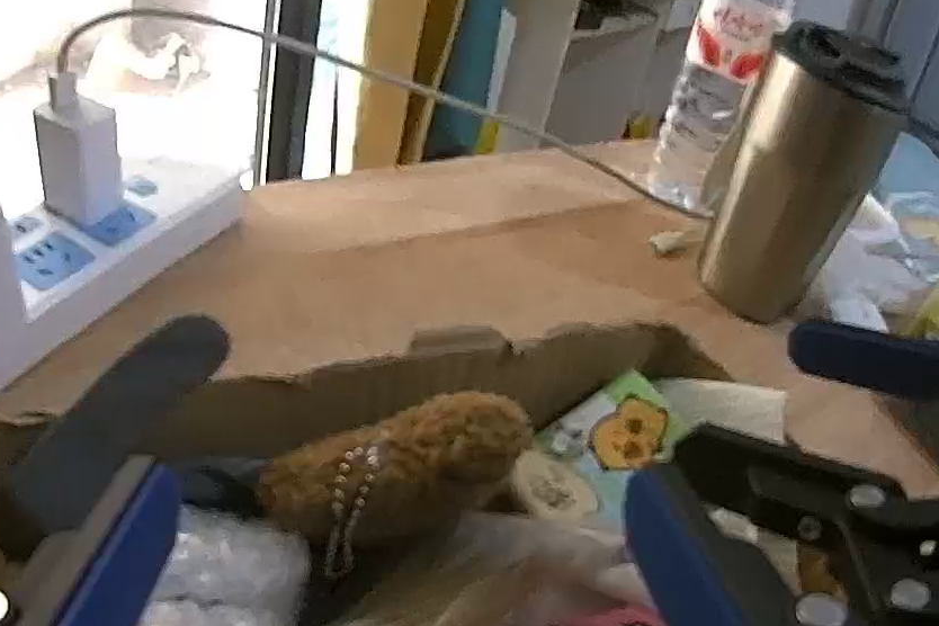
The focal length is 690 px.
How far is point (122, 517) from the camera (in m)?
0.094
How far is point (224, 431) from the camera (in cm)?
19.6
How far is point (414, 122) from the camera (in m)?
1.044
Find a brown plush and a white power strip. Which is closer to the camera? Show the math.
Brown plush: pixel (401, 461), depth ≈ 17.3 cm
White power strip: pixel (74, 275), depth ≈ 28.1 cm
Comparison: 17.3 < 28.1
Closer to the camera: brown plush
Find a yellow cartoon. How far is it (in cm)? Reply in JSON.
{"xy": [615, 438], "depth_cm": 22.5}
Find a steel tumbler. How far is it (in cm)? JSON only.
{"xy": [795, 173], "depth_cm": 31.1}
